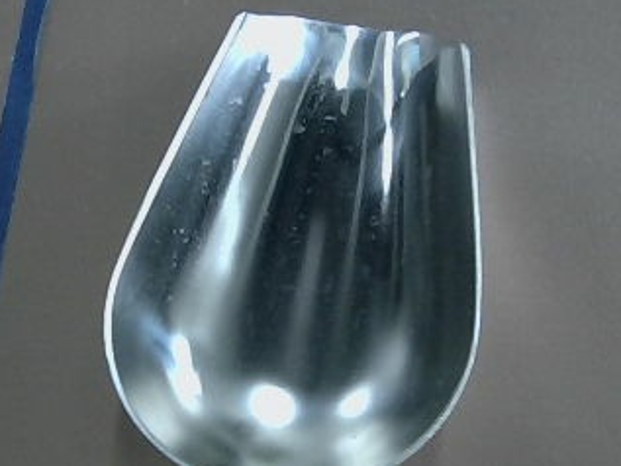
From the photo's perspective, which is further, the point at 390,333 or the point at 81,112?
the point at 81,112

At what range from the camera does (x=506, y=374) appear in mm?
269

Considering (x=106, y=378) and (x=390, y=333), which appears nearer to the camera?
(x=390, y=333)

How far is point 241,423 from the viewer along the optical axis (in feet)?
0.829

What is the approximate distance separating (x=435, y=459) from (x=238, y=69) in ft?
0.428

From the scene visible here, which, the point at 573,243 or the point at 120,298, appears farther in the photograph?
the point at 573,243

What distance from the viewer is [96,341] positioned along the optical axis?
11.20 inches

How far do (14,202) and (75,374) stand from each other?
6.1 cm

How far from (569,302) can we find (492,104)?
0.065 meters

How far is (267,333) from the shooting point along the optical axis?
263 millimetres

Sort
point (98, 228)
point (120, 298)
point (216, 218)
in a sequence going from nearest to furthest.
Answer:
point (120, 298)
point (216, 218)
point (98, 228)

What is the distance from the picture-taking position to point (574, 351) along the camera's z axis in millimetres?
268

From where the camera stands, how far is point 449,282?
10.15 inches

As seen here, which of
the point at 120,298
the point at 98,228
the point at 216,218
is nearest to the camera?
the point at 120,298

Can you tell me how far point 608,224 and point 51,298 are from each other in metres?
0.174

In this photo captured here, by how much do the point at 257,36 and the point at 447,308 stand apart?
0.100 metres

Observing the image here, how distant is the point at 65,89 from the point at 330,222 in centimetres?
10.3

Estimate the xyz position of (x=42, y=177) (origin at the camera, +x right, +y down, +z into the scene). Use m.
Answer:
(-0.088, -0.018, 0.296)

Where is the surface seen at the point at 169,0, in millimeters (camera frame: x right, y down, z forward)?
(-47, -77, 302)

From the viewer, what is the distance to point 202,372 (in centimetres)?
25.7

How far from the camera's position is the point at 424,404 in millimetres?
250

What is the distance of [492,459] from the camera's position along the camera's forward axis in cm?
26.5

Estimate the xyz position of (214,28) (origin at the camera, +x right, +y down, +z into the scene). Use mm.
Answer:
(-31, -67, 298)
